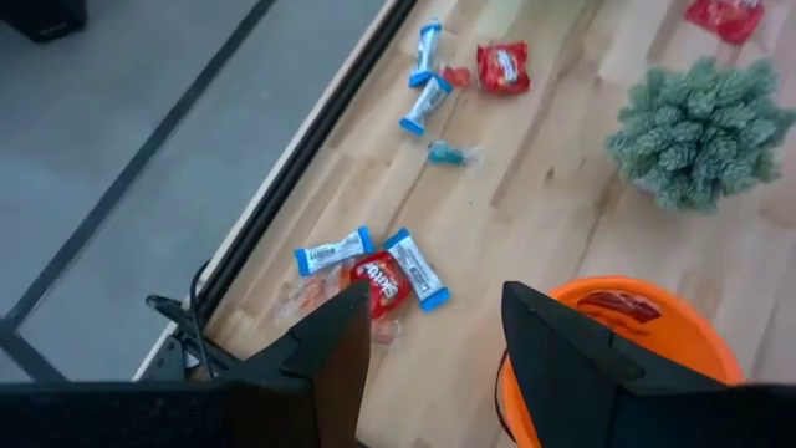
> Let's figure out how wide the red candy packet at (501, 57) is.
It measures about 58 millimeters.
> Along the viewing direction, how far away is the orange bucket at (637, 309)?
About 335 millimeters from the camera.
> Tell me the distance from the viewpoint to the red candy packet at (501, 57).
521 millimeters, roughly.
